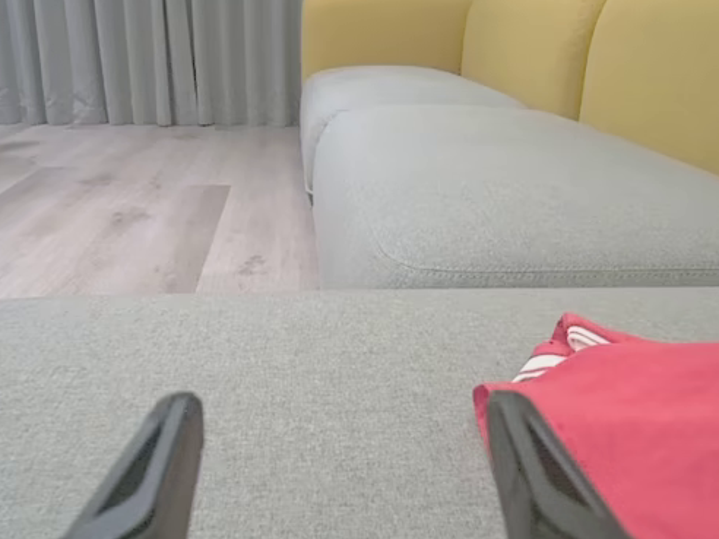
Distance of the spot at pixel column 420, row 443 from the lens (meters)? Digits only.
0.29
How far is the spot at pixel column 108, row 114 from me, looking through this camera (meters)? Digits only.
3.63
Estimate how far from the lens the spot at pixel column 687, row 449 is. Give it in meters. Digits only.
0.24
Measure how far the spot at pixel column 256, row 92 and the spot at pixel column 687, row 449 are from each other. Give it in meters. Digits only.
3.61
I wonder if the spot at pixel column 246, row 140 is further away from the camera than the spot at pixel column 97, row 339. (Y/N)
Y
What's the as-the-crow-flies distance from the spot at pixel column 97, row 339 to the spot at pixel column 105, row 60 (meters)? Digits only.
3.50
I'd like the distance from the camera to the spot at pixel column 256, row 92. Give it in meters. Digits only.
3.67
